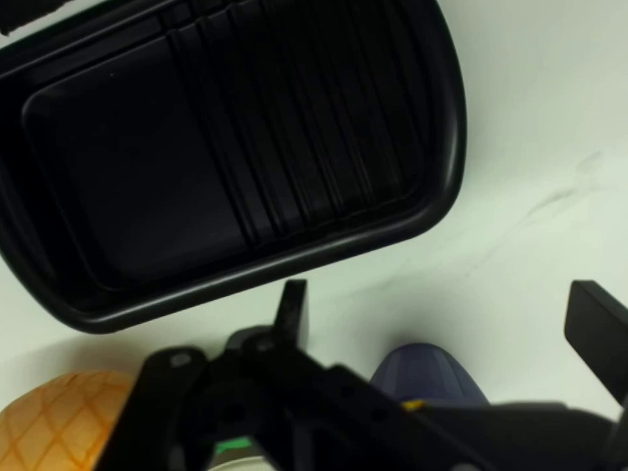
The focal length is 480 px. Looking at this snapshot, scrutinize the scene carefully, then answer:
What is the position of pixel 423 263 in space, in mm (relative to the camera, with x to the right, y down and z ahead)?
(60, 16, 261)

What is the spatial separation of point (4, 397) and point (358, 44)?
0.32 m

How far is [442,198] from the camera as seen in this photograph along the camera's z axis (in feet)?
0.75

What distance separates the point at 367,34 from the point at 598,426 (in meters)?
0.21

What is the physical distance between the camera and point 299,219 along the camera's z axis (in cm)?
26.8

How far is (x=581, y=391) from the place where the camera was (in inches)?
10.35

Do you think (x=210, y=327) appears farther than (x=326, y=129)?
Yes

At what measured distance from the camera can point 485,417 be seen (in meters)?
0.09

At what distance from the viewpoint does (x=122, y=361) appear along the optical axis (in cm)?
30.9

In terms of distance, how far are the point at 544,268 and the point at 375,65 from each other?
139 millimetres

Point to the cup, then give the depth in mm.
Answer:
[427, 373], 227 mm

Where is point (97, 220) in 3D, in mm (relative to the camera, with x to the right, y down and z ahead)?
(-127, -9, 291)

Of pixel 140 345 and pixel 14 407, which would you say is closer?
pixel 14 407

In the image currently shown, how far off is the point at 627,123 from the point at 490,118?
0.07 m

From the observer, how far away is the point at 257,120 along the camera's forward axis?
0.26 m

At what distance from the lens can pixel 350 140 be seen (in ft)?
0.83

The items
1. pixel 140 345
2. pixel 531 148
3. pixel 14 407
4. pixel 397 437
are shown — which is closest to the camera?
pixel 397 437

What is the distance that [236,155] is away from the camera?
0.873ft
